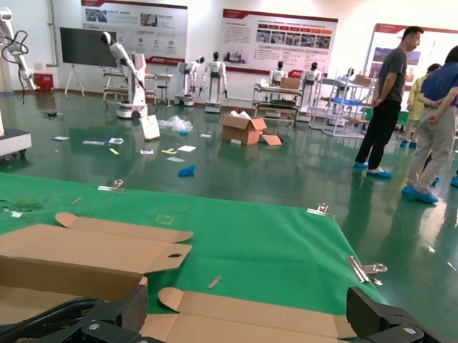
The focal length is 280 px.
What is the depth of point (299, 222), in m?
0.732
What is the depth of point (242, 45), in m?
5.730
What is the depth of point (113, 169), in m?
2.946
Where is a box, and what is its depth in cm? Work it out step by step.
Position in the image: (244, 130)
Edge pixels: (222, 128), (260, 132)
Apparent size = √((260 − 222)² + (132 − 128)²) = 38 px
Real size ≈ 60.3 cm
Depth = focal length × real size / apparent size = 280 × 60.3 / 38 = 444.3 cm
